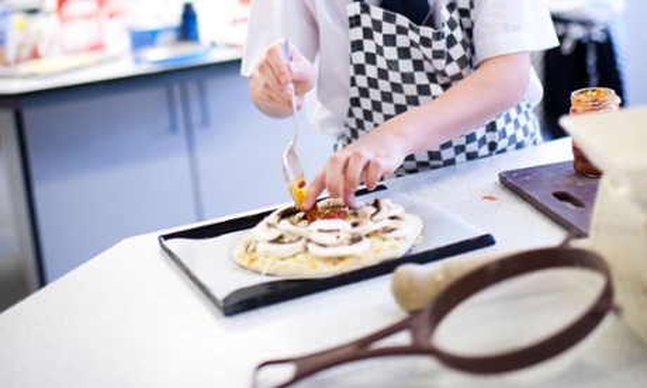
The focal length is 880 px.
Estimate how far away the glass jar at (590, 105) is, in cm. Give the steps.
Edge pixels: (595, 87), (592, 176)
Real size ≈ 13.5 cm
Apparent size = √((595 − 592)² + (176 − 87)²) = 89 px
Distance from the camera = focal length × real size ÷ apparent size = 880 × 13.5 ÷ 89 = 133.5 cm
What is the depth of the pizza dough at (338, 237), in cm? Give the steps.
Edge pixels: (232, 255), (421, 220)
Real size ≈ 24.5 cm
Apparent size = √((421 − 232)² + (255 − 220)²) = 192 px
Distance from the camera = focal length × real size ÷ apparent size = 880 × 24.5 ÷ 192 = 112.3 cm
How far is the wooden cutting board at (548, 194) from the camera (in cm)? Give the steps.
Edge pixels: (498, 174), (588, 233)
Real size ≈ 15.5 cm
Apparent size = √((588 − 498)² + (233 − 174)²) = 108 px
Distance from the camera = focal length × real size ÷ apparent size = 880 × 15.5 ÷ 108 = 126.3 cm
